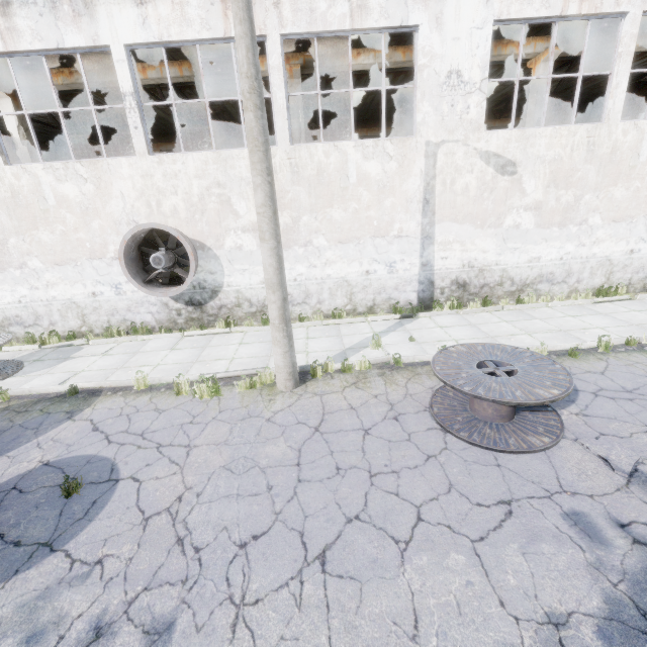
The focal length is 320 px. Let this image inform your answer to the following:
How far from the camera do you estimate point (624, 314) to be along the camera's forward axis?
960 centimetres

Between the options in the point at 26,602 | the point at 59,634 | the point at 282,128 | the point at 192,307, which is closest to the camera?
the point at 59,634

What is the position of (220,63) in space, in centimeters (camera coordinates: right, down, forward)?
(-351, -891, 1107)

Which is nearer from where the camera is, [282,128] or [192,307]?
[282,128]

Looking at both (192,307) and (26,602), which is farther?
(192,307)

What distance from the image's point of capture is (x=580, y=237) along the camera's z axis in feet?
35.1

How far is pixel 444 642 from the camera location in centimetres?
281

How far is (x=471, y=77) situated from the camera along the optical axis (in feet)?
29.8

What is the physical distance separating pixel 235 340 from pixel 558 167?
444 inches

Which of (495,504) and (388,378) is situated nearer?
(495,504)

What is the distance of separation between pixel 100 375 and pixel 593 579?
9833 mm

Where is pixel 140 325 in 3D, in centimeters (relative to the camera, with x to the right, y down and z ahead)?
(-625, 5, 1102)

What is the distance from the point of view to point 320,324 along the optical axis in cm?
1061

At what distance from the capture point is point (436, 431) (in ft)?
17.6

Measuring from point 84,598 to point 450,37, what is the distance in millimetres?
13257

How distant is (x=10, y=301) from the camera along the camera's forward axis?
1056 centimetres

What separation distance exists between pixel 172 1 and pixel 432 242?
952 cm

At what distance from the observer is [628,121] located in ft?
31.6

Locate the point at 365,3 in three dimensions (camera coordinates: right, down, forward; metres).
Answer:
(1.09, -8.33, 8.42)

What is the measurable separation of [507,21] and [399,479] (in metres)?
11.9

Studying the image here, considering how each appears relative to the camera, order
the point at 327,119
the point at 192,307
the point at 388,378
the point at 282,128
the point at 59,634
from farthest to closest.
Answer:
the point at 327,119 > the point at 192,307 > the point at 282,128 > the point at 388,378 > the point at 59,634

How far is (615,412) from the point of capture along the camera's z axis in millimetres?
5484

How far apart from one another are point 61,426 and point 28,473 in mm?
1295
